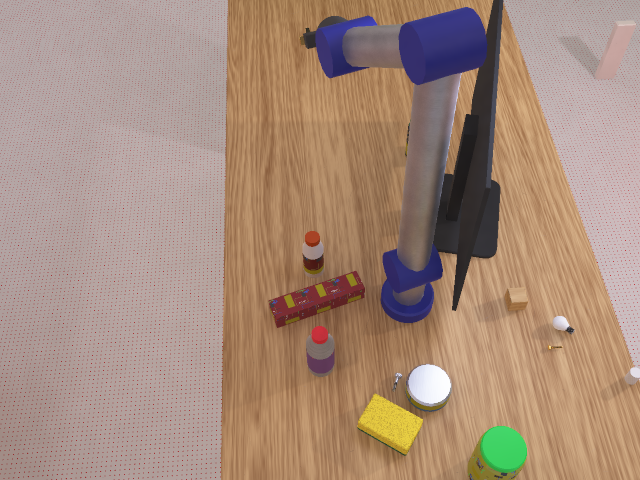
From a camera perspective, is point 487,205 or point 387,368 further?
point 487,205

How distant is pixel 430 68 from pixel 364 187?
2.401ft

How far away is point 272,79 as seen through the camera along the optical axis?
1828 millimetres

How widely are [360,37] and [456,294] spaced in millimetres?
504

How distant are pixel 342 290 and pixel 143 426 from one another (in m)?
1.17

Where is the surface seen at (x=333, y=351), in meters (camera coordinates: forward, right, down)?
(1.284, 0.025, 0.206)

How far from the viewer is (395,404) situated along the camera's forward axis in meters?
1.27

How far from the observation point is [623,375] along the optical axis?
4.353 feet

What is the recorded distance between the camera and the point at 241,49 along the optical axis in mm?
1900

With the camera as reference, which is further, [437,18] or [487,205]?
[487,205]

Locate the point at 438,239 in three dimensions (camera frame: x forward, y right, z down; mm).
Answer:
(1507, 257, -1)

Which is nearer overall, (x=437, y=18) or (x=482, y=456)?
(x=437, y=18)

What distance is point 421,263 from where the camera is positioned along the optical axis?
1267mm

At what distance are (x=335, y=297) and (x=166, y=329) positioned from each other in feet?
4.02

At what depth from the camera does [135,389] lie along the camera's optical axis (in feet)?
7.64

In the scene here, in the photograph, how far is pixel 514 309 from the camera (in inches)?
55.46

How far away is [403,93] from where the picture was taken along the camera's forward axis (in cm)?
178.8
